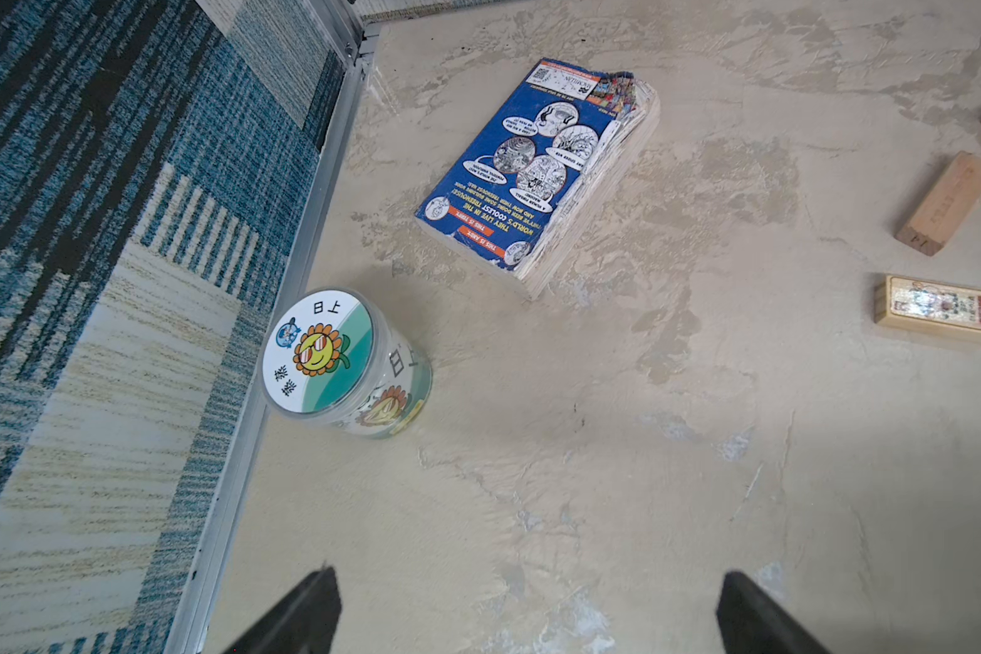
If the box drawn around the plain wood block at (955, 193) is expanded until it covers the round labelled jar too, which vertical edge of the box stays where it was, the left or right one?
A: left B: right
B
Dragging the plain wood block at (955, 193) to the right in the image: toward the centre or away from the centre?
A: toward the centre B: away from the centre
B
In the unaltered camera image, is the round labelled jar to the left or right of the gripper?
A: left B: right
A
